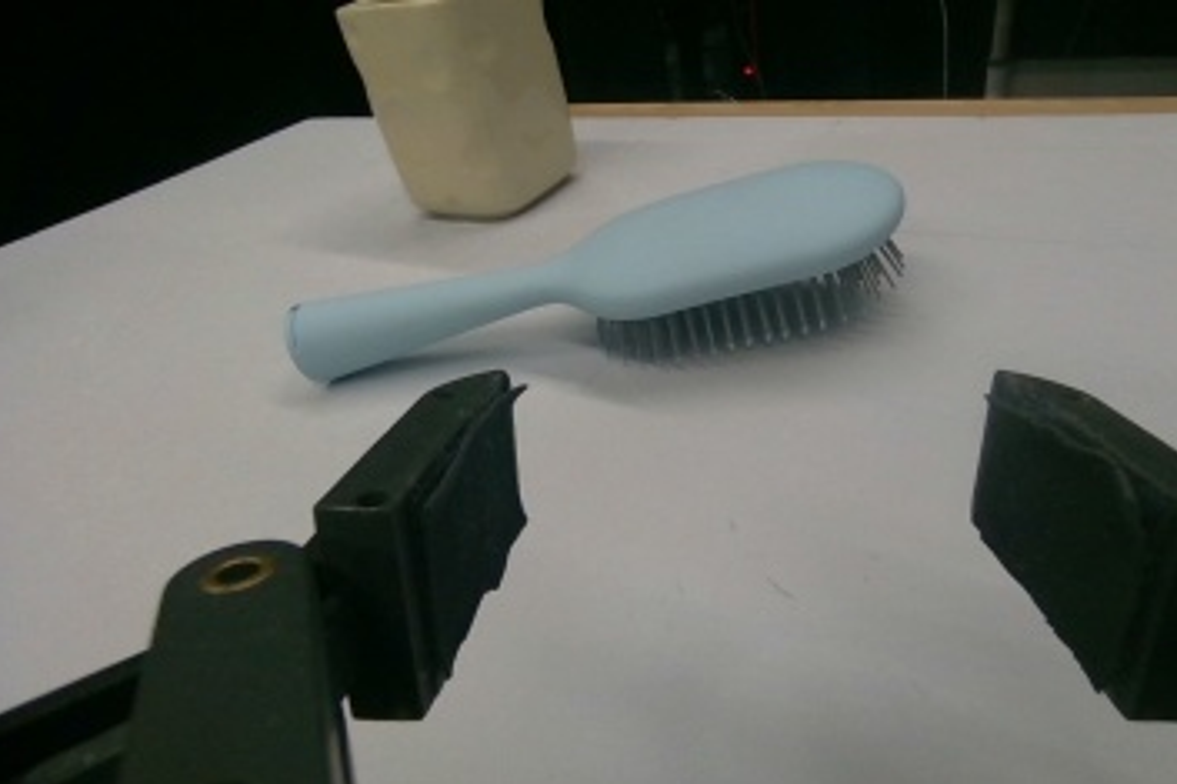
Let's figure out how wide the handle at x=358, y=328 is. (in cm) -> 2.3 centimeters
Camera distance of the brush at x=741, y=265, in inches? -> 8.7 inches
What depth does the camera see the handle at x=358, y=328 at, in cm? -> 25.7 centimeters
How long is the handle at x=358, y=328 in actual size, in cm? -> 9.4 centimeters
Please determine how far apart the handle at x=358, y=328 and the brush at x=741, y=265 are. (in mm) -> 139 millimeters
